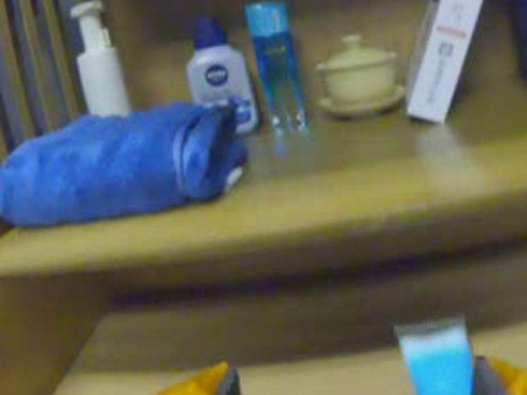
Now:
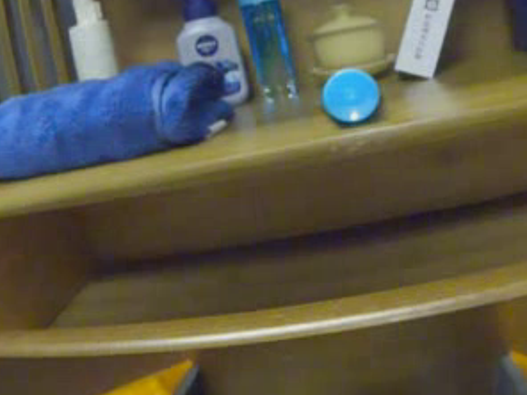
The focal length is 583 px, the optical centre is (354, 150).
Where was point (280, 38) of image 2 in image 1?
[290, 71]
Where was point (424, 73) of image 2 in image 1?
[436, 118]
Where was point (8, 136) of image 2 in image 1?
[27, 187]
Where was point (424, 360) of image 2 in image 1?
out of view
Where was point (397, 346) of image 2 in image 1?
out of view
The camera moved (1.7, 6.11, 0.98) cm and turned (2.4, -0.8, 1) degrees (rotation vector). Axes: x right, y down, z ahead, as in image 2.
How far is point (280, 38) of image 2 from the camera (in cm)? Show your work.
Match in image 1: (290, 71)
Lens distortion: too large to triangulate
Estimated depth ≈ 56.8 cm
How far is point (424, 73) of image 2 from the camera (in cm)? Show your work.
Match in image 1: (436, 118)
Lens distortion: too large to triangulate
Estimated depth ≈ 48.7 cm
